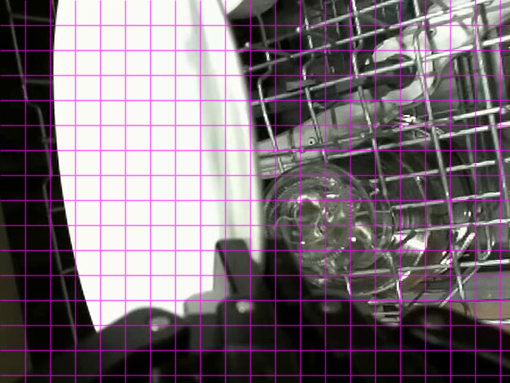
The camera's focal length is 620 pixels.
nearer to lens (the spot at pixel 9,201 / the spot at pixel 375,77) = the spot at pixel 9,201
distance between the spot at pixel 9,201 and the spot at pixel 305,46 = 31.0 cm
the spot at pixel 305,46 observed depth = 57.6 cm
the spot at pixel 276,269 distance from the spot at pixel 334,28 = 44.8 cm
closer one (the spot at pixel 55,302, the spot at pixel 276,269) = the spot at pixel 276,269
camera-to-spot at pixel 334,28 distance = 56.8 cm
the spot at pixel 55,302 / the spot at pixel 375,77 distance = 31.4 cm
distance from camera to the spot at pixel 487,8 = 53.3 cm
